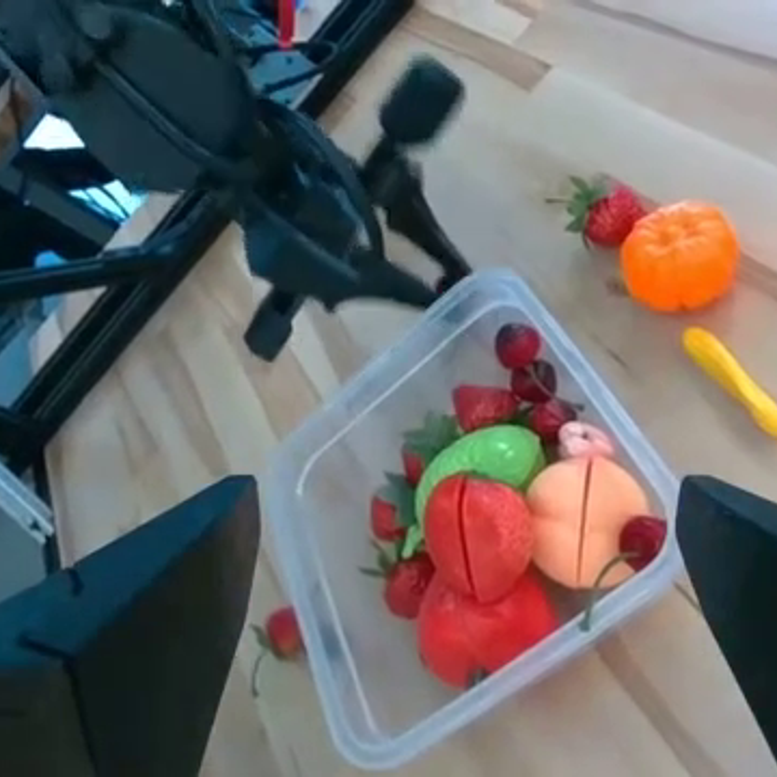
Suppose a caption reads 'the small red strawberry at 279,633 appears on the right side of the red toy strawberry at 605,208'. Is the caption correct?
No
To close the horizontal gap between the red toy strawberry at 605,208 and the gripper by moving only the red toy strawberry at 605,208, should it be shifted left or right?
Left
